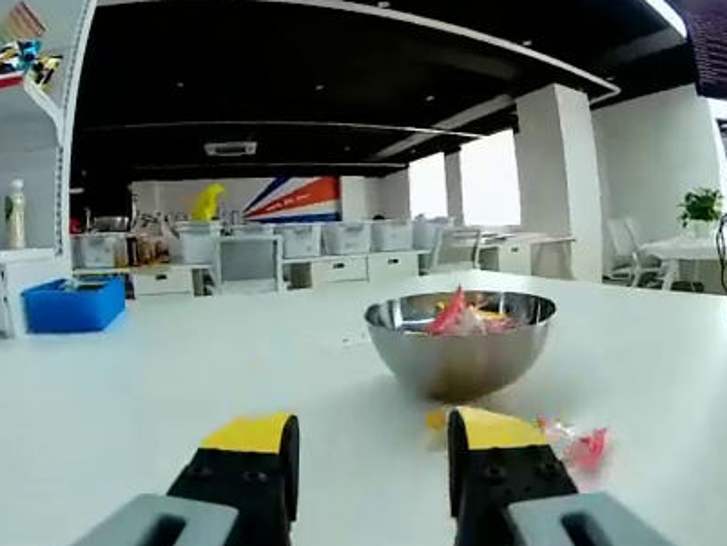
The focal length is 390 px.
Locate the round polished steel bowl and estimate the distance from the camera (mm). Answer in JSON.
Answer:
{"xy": [461, 341], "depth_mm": 293}

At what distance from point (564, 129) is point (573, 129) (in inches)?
6.99

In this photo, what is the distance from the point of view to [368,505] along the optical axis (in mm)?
218

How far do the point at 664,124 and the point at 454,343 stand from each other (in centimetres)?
515.4

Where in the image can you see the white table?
(49, 425)

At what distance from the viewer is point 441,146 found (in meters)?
5.795

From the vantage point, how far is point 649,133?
3.630m

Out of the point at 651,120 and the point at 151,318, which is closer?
the point at 151,318

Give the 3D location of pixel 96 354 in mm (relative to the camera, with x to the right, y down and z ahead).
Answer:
(-423, 142, 493)

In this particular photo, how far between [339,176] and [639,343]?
19.727ft

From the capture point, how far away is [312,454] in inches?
11.19

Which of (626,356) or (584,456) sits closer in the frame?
(584,456)

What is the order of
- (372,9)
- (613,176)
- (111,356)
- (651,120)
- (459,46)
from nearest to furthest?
(111,356)
(372,9)
(459,46)
(651,120)
(613,176)

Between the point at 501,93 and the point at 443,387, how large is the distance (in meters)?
4.961

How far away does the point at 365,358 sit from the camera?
520 millimetres

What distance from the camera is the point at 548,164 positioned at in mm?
3973

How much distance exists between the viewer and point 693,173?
123.99 inches

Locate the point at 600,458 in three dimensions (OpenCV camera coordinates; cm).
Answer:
(17.4, 14.4, 22.1)

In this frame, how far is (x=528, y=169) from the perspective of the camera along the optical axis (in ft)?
14.114
